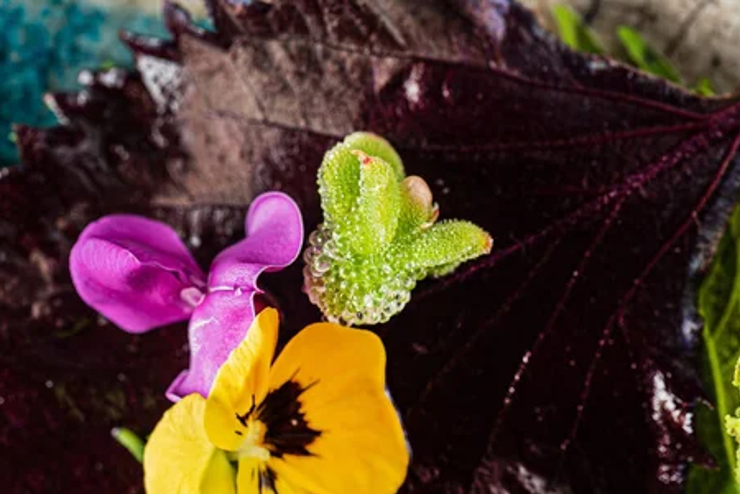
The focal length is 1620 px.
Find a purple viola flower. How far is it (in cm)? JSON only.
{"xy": [176, 284], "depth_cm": 16.1}
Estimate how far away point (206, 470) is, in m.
0.152
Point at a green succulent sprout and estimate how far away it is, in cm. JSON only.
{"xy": [379, 234], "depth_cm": 14.4}
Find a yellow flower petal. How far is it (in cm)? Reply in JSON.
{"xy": [342, 417], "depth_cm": 15.6}
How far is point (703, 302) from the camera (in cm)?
17.7
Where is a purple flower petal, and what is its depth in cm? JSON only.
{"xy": [135, 272], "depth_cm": 15.6}
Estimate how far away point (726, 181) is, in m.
0.174
